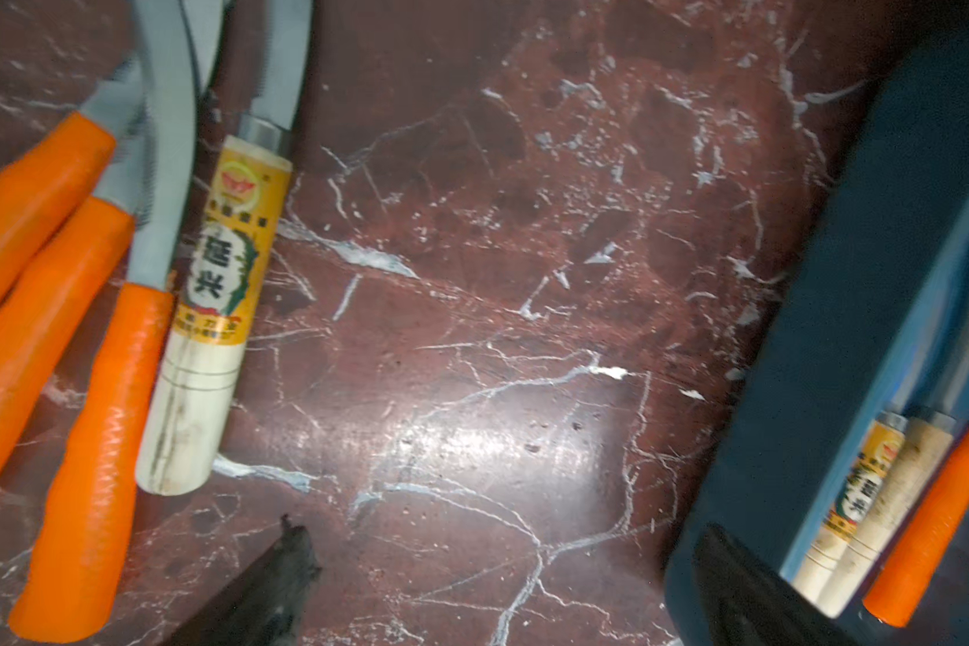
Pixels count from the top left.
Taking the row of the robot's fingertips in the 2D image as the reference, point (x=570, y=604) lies below it.
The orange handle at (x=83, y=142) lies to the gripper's left.
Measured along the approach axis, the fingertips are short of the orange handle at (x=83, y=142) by 7.9 centimeters.
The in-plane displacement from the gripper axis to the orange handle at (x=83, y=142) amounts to 14.1 centimeters to the left and 7.9 centimeters up.
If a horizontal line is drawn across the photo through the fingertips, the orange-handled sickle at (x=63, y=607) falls below it.
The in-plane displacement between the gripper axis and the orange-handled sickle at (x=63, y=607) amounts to 16.9 centimeters to the left and 7.0 centimeters down.
